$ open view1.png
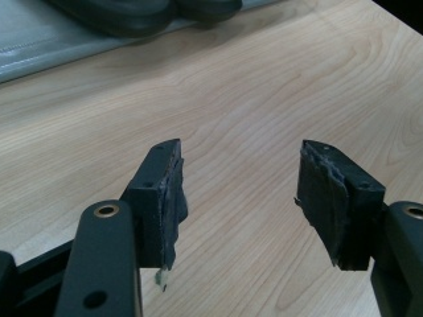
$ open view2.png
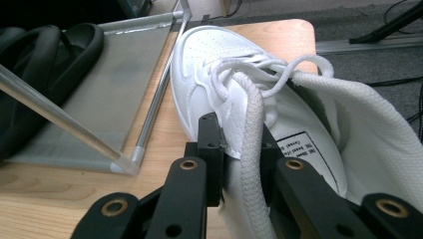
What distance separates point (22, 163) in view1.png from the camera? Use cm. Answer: Estimated at 17.7cm.
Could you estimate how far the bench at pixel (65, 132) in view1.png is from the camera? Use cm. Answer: 19.7cm or so.
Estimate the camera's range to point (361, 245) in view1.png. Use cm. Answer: It's 7.8cm away.
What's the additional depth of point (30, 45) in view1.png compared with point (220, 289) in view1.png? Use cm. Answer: Roughly 5.8cm farther from the camera.
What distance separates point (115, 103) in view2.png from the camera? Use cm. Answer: 27.8cm or so.
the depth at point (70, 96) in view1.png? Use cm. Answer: It's 21.5cm away.
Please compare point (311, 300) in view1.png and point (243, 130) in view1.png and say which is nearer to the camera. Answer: Point (311, 300) in view1.png sits closer.
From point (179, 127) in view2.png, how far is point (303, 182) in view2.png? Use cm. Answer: About 18.5cm, straight-line.
